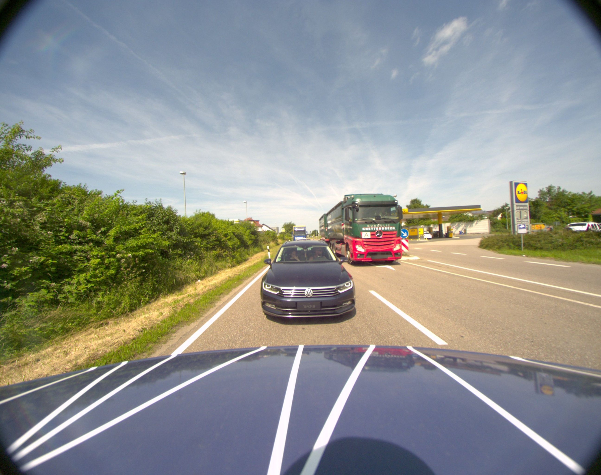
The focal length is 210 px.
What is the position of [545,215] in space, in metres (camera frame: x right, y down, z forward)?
(62.38, -6.28, 53.96)

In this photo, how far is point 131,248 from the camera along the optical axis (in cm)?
666

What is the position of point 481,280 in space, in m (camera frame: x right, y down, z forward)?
(6.14, 1.39, 7.19)

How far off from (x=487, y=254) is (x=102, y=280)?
21613 mm

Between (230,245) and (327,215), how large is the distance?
885 centimetres

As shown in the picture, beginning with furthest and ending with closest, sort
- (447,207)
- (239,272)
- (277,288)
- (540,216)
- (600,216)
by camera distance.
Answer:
(540,216) → (447,207) → (600,216) → (239,272) → (277,288)

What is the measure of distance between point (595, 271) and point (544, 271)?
188cm

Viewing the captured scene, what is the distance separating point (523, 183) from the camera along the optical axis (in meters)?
19.7

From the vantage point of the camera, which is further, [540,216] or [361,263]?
[540,216]

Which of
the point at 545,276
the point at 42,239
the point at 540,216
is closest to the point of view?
the point at 42,239

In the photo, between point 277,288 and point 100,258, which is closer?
point 277,288

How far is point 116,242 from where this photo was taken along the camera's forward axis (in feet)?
23.2

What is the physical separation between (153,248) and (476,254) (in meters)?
20.1

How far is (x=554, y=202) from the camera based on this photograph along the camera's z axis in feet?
182

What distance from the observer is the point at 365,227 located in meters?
11.0

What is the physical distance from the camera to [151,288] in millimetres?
7267

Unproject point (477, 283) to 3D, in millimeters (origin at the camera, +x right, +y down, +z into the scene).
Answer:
(5753, 1416, 6927)

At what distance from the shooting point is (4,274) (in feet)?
15.3

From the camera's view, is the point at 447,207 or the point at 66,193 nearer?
the point at 66,193

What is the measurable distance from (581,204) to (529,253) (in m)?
73.9

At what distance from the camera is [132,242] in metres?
7.25

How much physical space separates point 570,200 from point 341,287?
9122 cm

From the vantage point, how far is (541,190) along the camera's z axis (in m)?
58.7
